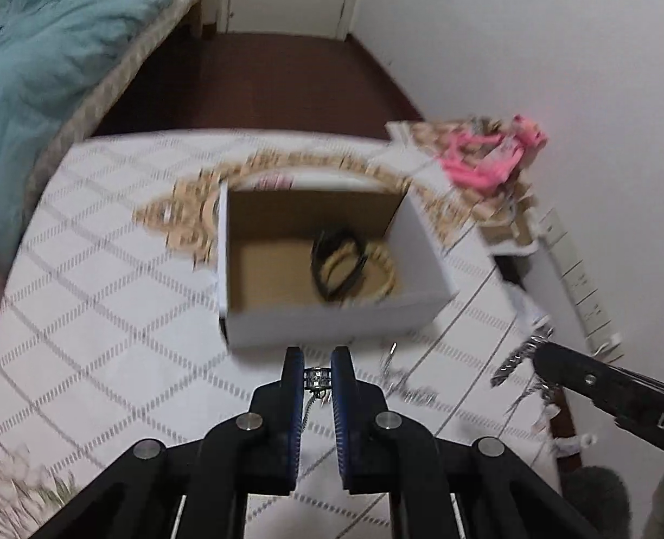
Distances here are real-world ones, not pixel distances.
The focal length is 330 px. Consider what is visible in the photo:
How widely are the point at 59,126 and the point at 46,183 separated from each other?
0.301 ft

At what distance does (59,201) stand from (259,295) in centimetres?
28.2

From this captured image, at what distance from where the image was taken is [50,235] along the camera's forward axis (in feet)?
0.882

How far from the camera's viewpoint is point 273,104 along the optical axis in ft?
4.250

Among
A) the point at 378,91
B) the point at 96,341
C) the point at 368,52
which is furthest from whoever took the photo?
the point at 368,52

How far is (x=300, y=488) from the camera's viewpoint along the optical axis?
21.1 centimetres

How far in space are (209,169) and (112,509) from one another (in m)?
0.385

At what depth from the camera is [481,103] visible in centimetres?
98.4

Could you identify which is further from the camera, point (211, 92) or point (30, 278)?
point (211, 92)

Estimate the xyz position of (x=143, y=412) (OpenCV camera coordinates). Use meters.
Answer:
(-0.145, 0.113, 0.212)

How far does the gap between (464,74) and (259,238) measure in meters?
1.162

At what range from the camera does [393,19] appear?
1440 mm

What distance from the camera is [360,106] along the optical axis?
144.9 centimetres

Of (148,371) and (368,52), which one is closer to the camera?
(148,371)

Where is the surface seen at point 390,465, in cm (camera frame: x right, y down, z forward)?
(1.3, 4.3, 6.3)

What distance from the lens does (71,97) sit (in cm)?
35.5

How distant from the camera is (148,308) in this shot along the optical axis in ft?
0.856
